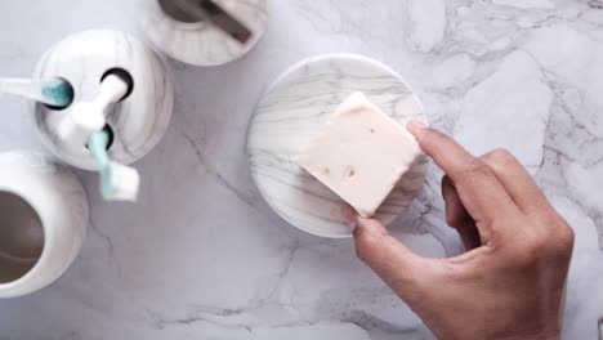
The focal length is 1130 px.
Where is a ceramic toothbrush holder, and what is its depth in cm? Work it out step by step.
Position in the image: (85, 83)
Edges: (62, 40), (152, 147)
Size in pixels = sqrt((152 - 62)^2 + (147 - 40)^2) = 140 px
True size: about 8.1 cm
Depth = focal length * true size / size in pixels = 1130 * 8.1 / 140 = 65.4 cm
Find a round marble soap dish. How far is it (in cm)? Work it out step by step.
Position in the image: (303, 124)
Edges: (285, 219), (361, 57)
Size in pixels = sqrt((361 - 285)^2 + (219 - 57)^2) = 179 px
True size: about 11.3 cm
Depth = focal length * true size / size in pixels = 1130 * 11.3 / 179 = 71.3 cm
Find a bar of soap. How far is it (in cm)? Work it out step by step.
Position in the image: (361, 153)
Edges: (358, 213), (363, 94)
Size in pixels = sqrt((363 - 358)^2 + (213 - 94)^2) = 119 px
True size: about 7.1 cm
Depth = focal length * true size / size in pixels = 1130 * 7.1 / 119 = 67.4 cm
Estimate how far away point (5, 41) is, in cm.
71.8
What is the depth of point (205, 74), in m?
0.724
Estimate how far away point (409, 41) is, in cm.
73.3
